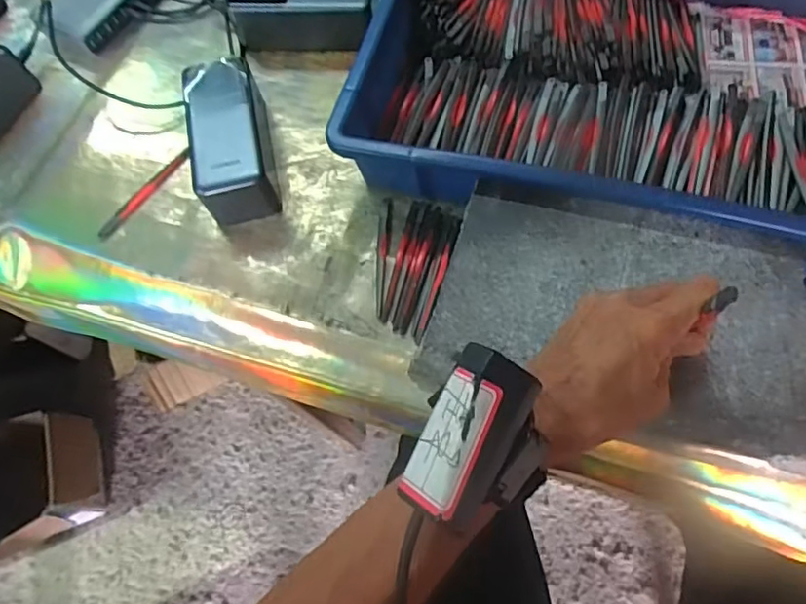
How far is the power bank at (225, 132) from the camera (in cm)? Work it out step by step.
Edges: (215, 60), (242, 224)
Actual span ≈ 13.5 cm
Apparent span = √((242 − 215)² + (224 − 60)²) = 166 px
Focal length ≈ 580 px
Depth = focal length × actual span / apparent span = 580 × 13.5 / 166 = 47.2 cm
